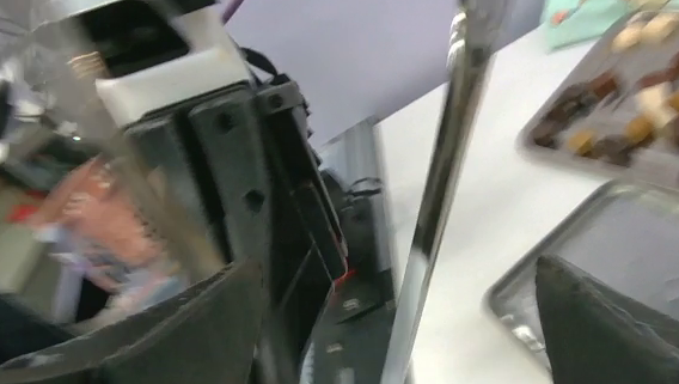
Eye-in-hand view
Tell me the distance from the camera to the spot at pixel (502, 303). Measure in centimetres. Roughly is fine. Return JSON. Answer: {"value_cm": 47}
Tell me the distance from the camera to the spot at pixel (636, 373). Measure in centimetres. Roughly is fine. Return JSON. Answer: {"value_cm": 8}
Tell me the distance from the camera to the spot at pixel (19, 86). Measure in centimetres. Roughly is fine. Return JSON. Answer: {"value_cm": 73}
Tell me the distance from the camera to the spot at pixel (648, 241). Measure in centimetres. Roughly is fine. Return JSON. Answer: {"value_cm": 42}
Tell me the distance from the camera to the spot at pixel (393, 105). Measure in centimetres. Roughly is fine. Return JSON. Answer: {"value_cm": 88}
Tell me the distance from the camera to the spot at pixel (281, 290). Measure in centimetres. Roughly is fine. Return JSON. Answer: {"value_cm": 21}
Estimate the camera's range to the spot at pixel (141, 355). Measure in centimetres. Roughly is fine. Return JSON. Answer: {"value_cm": 9}
